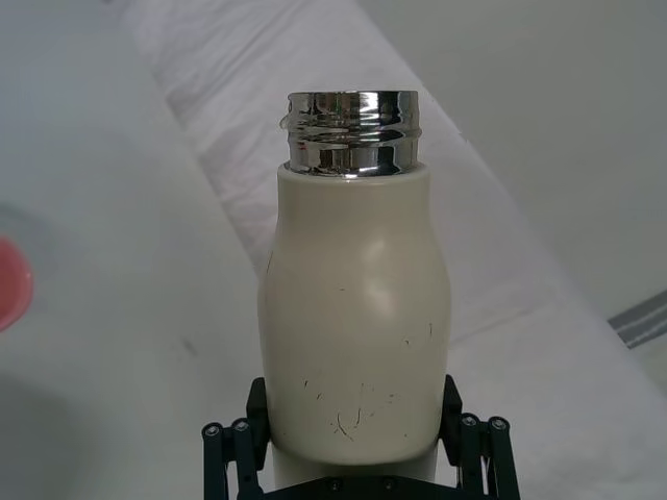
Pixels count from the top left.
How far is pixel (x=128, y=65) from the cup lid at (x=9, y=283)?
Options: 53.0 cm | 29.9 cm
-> 53.0 cm
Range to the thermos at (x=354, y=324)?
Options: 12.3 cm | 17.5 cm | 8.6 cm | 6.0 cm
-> 12.3 cm
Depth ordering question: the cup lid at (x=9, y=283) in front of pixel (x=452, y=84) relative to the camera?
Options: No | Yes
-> Yes
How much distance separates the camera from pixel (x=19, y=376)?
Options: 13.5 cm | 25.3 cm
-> 25.3 cm
